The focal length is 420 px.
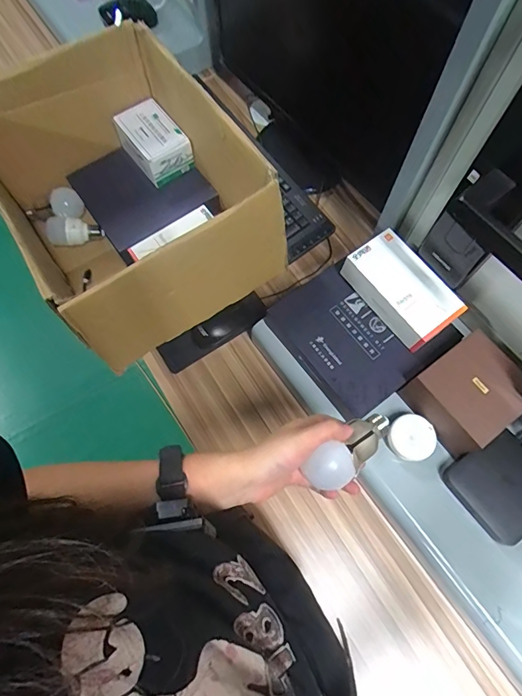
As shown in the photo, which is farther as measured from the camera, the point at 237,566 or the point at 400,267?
the point at 400,267

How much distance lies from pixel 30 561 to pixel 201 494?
0.753 feet

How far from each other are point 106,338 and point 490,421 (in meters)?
0.497

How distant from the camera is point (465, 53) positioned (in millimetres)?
376

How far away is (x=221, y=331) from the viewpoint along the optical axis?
27.90 inches

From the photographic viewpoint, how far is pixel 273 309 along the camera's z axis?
2.052 feet

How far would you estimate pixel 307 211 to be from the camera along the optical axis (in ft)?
2.566

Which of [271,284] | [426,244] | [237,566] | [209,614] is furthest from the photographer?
[271,284]

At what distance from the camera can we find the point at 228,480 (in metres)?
0.386

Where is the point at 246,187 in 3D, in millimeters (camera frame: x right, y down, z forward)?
(-21, -232, 604)

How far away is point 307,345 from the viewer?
59.5 centimetres

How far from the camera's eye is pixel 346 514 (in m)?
0.608

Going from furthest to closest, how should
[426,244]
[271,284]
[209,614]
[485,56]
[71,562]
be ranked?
[271,284] > [426,244] > [485,56] > [209,614] > [71,562]

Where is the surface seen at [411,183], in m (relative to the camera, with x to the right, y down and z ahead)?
(0.195, -0.212, 0.539)

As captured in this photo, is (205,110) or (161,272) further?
(205,110)

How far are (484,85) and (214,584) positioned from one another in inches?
19.38

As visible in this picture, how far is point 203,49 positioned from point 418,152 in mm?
699

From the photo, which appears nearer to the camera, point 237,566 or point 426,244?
point 237,566

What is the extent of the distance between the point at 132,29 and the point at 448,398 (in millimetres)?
718

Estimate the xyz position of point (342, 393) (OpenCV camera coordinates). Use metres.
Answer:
(0.110, 0.061, 0.564)

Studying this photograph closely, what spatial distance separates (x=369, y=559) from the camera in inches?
23.41

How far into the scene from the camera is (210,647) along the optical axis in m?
0.206

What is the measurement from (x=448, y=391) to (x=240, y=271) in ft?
1.043
